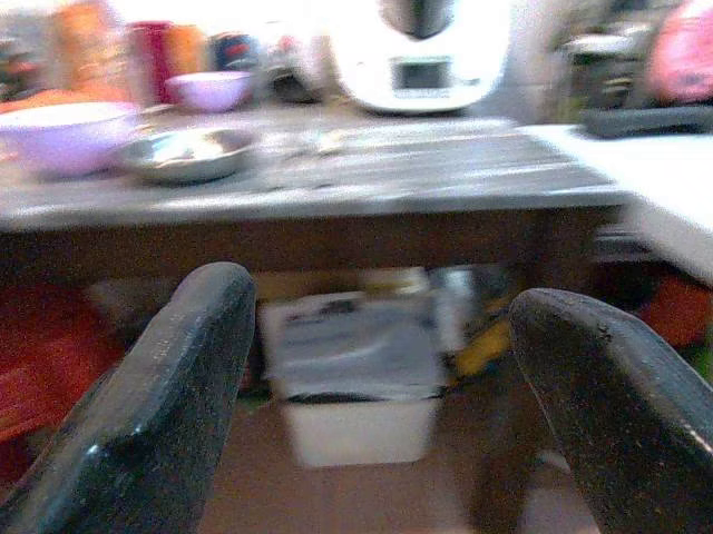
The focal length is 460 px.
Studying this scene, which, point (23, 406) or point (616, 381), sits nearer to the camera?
point (616, 381)

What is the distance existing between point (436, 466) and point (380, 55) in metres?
0.843

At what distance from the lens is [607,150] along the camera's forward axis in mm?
608

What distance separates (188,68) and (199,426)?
100.5cm

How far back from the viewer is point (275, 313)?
1.023m

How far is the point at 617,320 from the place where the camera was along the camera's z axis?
76mm

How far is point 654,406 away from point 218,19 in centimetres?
109.2

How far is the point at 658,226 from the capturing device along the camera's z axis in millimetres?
427

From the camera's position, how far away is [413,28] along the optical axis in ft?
2.576

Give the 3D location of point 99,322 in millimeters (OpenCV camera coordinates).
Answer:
(-454, 102, 777)

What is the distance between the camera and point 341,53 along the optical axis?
793mm

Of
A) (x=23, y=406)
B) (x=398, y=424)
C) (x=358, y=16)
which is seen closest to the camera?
(x=23, y=406)

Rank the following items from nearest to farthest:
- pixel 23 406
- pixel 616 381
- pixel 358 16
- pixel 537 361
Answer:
pixel 616 381
pixel 537 361
pixel 23 406
pixel 358 16

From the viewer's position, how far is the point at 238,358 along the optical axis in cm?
9.2

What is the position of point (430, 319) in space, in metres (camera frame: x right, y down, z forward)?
(0.153, 0.126, 1.012)

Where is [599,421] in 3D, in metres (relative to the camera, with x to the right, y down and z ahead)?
(0.038, 0.026, 0.073)

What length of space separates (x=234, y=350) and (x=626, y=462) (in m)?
0.068

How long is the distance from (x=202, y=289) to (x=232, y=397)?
22 mm

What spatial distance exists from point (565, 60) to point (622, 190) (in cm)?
55.7

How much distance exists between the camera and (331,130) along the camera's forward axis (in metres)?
0.714

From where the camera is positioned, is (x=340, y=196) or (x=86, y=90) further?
(x=86, y=90)

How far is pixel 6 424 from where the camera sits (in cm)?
64.4

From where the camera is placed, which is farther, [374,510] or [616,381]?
[374,510]
